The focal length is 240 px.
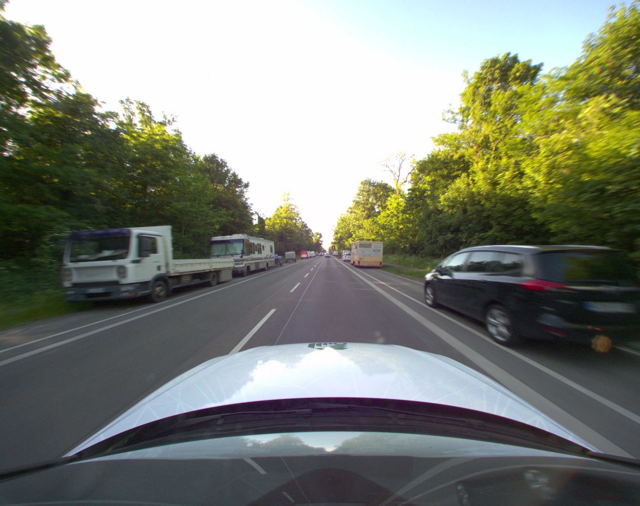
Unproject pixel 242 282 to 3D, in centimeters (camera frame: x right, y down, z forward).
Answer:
(-463, 173, 1349)

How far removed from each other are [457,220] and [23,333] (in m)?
19.7

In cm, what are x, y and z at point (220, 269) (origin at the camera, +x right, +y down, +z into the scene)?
(-592, 102, 1364)

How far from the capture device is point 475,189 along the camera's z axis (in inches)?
645

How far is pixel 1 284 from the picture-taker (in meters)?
9.41

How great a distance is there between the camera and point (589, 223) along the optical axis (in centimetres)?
1110

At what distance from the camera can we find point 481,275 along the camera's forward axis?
450cm

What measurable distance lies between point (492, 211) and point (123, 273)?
19.0 metres

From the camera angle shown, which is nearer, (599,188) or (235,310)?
(235,310)

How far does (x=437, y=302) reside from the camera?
650cm

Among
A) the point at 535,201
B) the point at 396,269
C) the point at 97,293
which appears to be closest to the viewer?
the point at 97,293

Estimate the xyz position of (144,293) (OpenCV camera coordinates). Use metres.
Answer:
(-5.97, 1.38, 7.92)

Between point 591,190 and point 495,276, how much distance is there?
893 cm

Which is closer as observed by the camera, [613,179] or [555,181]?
[613,179]

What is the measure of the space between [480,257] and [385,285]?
644cm

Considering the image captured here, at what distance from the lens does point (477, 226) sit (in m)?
15.5

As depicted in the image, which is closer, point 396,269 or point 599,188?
point 599,188

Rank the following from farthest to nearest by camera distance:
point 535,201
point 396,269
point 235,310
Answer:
point 396,269, point 535,201, point 235,310

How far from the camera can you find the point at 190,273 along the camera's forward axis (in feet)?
34.9

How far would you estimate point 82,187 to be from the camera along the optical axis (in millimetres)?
14262

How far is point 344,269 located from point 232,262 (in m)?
10.3

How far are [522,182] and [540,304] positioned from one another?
46.4 feet

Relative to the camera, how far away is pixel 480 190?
15597 millimetres
